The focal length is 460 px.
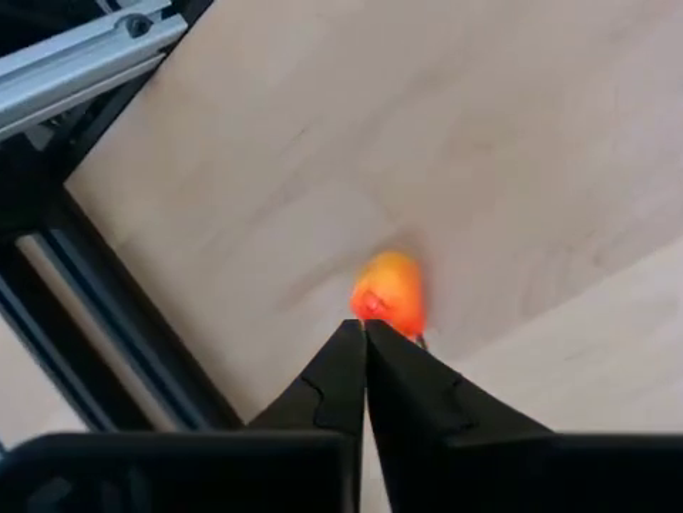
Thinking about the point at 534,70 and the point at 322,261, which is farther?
the point at 322,261

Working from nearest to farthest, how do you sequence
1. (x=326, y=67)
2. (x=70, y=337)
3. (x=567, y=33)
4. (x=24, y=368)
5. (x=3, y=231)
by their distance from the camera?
(x=567, y=33) < (x=326, y=67) < (x=3, y=231) < (x=70, y=337) < (x=24, y=368)

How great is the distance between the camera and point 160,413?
0.24 metres

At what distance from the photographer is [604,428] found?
0.19m

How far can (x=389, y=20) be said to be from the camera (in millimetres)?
179

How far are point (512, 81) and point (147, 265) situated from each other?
0.617ft

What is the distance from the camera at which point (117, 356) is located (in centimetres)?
23.9

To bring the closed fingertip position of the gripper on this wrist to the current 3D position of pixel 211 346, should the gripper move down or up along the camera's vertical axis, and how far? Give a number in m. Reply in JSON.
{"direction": "down", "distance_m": 0.027}

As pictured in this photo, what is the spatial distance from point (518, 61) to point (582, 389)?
0.13 m

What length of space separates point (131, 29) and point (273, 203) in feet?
0.32

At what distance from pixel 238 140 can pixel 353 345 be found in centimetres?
14.4

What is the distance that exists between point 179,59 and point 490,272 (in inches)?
6.48

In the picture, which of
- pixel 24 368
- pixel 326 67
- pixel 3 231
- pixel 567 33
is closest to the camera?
pixel 567 33

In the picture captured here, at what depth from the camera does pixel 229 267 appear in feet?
0.72

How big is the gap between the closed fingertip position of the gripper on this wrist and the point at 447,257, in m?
0.09

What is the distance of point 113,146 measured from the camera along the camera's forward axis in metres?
0.22

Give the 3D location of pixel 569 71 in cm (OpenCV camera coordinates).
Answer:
(8.1, -6.5, 16.8)

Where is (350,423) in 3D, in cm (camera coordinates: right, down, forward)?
(0.1, 2.1, 5.9)

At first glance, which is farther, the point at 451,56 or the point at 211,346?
the point at 211,346

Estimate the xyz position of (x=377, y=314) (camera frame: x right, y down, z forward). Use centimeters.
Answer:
(1.4, 2.3, 18.3)

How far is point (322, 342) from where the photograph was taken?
0.22 metres

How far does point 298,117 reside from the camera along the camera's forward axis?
0.20 metres

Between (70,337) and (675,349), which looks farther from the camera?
(70,337)

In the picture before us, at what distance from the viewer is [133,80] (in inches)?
8.34

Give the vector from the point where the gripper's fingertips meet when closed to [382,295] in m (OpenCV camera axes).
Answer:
(0.011, -0.004, 0.071)

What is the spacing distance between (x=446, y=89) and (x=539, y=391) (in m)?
0.13

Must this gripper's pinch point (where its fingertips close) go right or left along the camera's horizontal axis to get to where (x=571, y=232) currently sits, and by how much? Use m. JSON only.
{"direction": "right", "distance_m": 0.083}
